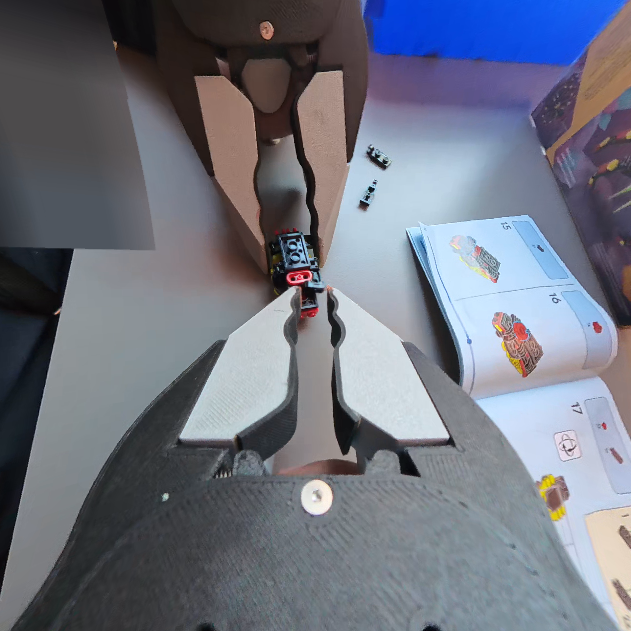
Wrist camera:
Operator: What distance separates pixel <344, 200> from the camera? Report lengths in centimetres.
Robot: 20.5 cm
Operator: Which is closer to the camera if you compare pixel <590, 30> and pixel <609, 548>?
Robot: pixel <609, 548>
Operator: What's the depth to pixel <452, 132>? Report lengths in centimetres.
Robot: 23.0 cm
Operator: If you stretched a string from pixel <344, 200> straight to pixel <590, 30>, how long would it be? Report lengths in centimetres.
Robot: 26.9 cm
Operator: please estimate depth for pixel <539, 46>
Report lengths in centimetres.
Robot: 24.2 cm
Operator: Of the two, pixel <233, 377> and pixel <369, 204>, which is closest to the camera?
Robot: pixel <233, 377>
Operator: Pixel <539, 46> to pixel <609, 548>, how far? Report lengths in centimetres.
Robot: 39.1 cm
